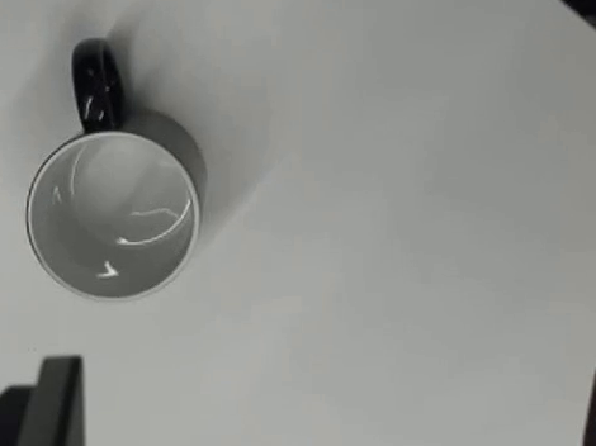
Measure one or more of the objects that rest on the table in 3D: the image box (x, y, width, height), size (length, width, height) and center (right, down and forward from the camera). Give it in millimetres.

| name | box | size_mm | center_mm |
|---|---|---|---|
| black and white mug | [27, 38, 177, 262] | [113, 81, 100] | [-84, -27, 472] |

